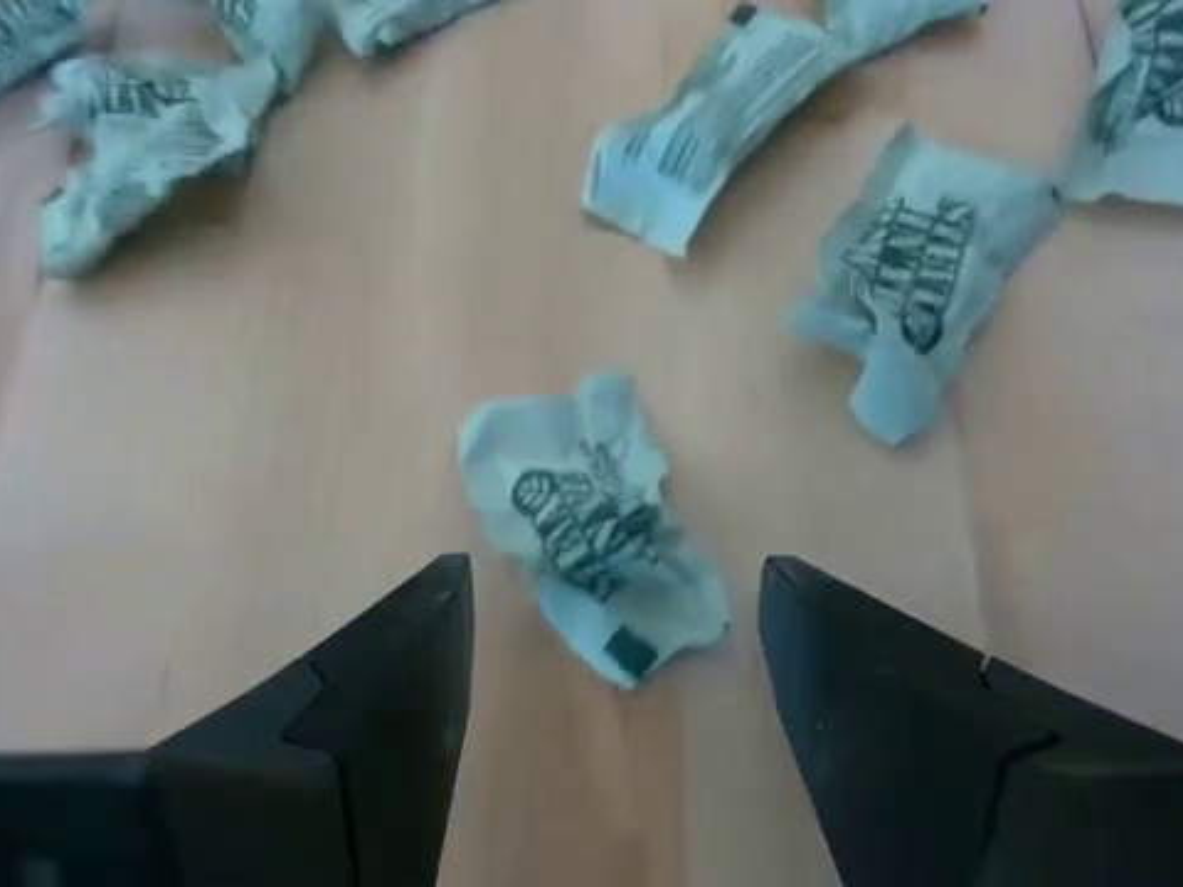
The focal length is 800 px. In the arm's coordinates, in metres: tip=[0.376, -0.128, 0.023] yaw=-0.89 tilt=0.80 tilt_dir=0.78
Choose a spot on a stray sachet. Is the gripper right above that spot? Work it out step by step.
Stray sachet: at (558, 454)
Spot straight below the gripper: (622, 607)
Error right in the picture ≈ -0.010 m
Error up in the picture ≈ 0.026 m
Picture right, in the arm's axes = (cos(yaw), sin(yaw)) = (cos(-0.89), sin(-0.89)) = (0.629, -0.777)
Picture up, in the arm's axes = (-sin(yaw), cos(yaw)) = (0.777, 0.629)
Move = error right * picture right + error up * picture up = -0.010 * (0.629, -0.777) + 0.026 * (0.777, 0.629) = (0.014, 0.024) m
Target = tip + move = (0.376, -0.128) + (0.014, 0.024) = (0.390, -0.104) m
Length of the move = sqrt(0.014^2 + 0.024^2) = 0.028 m
Lined up (within 0.02 m)? 0.028 >= 0.02, so no
